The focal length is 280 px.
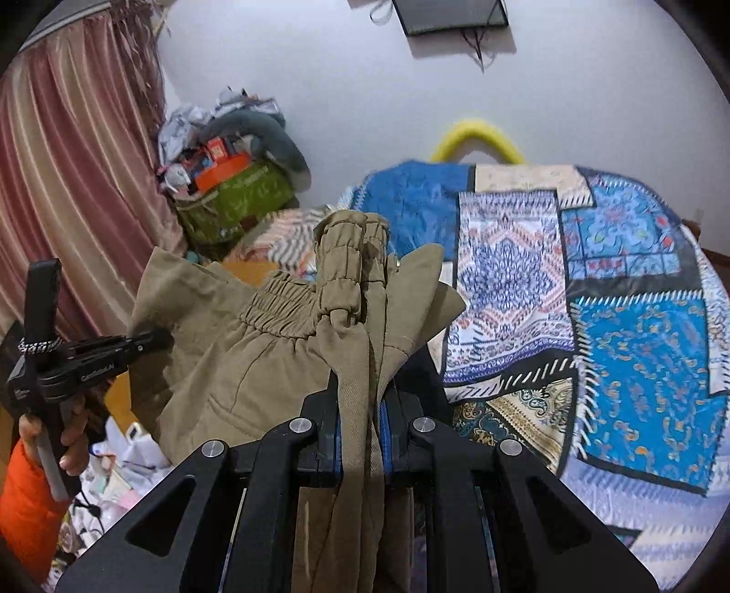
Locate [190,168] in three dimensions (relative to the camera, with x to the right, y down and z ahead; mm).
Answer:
(-954, -771, 1279)

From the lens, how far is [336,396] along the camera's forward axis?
0.309 ft

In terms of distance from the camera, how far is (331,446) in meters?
0.073

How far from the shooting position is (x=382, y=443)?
0.078m

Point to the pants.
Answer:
(256, 356)

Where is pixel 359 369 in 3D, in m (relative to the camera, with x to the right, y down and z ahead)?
(0.001, 0.024, 0.100)

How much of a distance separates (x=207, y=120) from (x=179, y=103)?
0.579m

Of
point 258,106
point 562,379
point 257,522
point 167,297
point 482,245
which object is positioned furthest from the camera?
point 258,106

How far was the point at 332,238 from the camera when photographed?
0.467ft

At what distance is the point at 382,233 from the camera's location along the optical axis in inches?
5.80

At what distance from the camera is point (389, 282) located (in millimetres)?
136

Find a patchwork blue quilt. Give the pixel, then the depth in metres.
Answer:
(593,283), 0.280 metres

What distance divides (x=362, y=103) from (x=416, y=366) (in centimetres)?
118.3

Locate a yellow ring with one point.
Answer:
(478, 133)

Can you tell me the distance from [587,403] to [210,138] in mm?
1643

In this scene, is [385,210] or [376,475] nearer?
[376,475]

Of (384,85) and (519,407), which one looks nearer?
(519,407)

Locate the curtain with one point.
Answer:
(59, 183)

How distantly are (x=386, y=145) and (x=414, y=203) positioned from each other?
879 millimetres

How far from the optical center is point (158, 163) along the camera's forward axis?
1.240m

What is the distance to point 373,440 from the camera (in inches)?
3.21
